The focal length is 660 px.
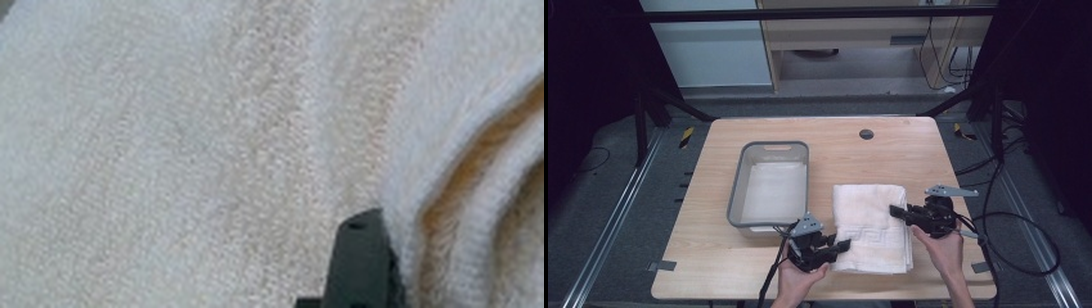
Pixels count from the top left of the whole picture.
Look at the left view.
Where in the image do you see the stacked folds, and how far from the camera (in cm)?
(485,297), 7.2 cm

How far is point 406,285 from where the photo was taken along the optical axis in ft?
0.26

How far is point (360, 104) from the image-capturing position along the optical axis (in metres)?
0.09

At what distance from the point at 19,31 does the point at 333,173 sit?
108mm

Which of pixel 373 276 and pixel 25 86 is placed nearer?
pixel 373 276

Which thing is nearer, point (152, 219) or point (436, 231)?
point (436, 231)

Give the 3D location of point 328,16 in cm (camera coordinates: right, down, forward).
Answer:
(0.8, -2.0, 9.8)

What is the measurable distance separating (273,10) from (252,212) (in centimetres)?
3.1

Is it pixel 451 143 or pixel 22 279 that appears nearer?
pixel 451 143

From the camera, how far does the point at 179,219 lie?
0.341 feet

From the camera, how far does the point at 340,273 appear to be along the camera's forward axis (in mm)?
76

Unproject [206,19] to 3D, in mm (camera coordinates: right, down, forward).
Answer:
(-10, -22, 116)

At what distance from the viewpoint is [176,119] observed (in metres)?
0.11

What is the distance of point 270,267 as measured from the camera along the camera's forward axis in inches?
3.68

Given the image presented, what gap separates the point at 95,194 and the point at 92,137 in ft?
0.04

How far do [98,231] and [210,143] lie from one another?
0.03 metres

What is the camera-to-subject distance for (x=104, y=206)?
118 mm

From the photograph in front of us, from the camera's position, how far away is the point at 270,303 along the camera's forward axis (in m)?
0.09
